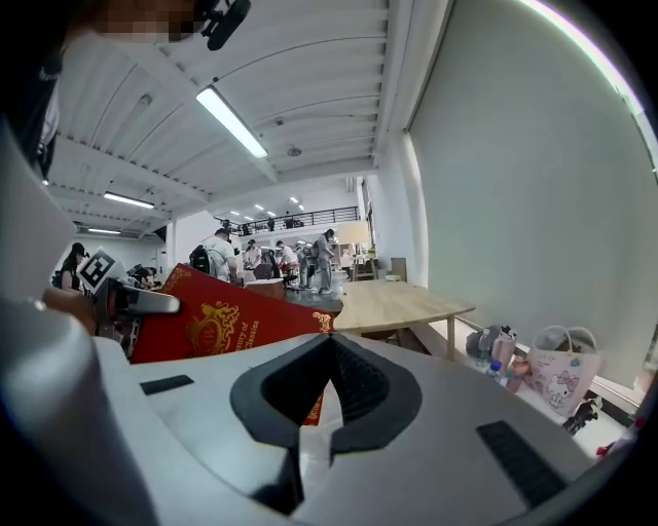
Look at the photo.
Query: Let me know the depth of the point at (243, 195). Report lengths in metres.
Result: About 2.99 meters.
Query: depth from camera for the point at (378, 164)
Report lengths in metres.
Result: About 2.48 meters.
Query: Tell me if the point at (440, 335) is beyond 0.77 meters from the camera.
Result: Yes.
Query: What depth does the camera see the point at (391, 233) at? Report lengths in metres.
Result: About 2.40 meters.
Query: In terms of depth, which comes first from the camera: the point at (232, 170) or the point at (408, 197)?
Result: The point at (408, 197).
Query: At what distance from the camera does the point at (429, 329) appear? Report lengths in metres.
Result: About 1.25 meters.
